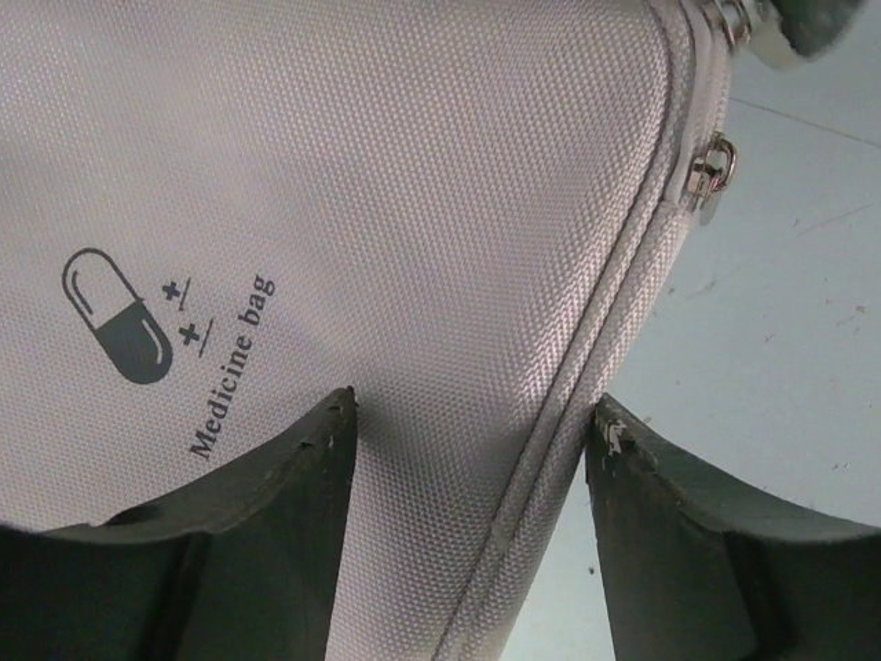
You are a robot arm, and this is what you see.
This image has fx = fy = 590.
Give me the depth of the small pill logo @ (105, 299). No need to be exact.
Answer: approximately 154 mm
How big is the small pill logo @ (105, 299) along its longest side? No need to be exact.
Answer: approximately 41 mm
